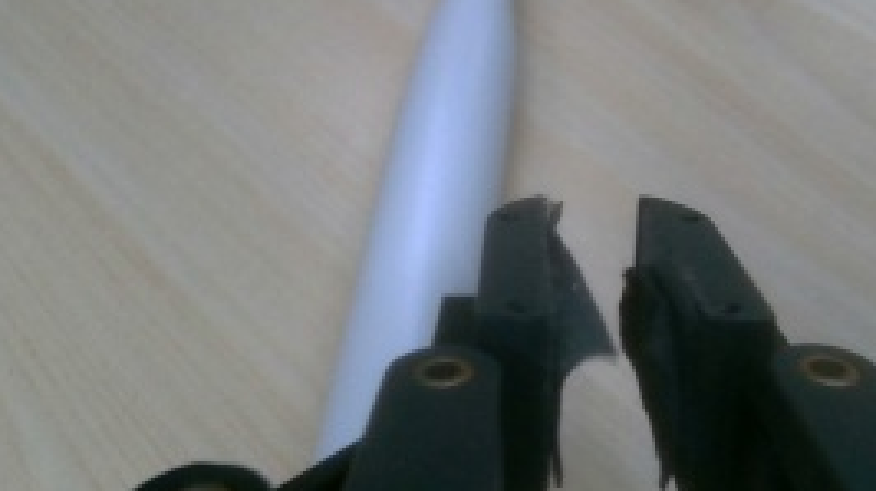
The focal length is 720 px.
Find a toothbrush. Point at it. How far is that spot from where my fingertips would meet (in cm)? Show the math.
Where the fingertips would meet: at (582, 249), depth: about 11.2 cm
Toothbrush: at (442, 176), depth: about 14.9 cm
Forward = object depth - fingertip depth = 14.9 - 11.2 = 3.7 cm
Right of the fingertips: about -2.6 cm
Down from the fingertips: about -1.3 cm
Straight-line distance = sqrt(forward^2 + right^2 + down^2) = sqrt(3.7^2 + (-2.6)^2 + (-1.3)^2) = 4.7 cm
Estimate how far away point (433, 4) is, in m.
0.185
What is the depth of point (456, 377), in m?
0.071
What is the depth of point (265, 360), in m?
0.148
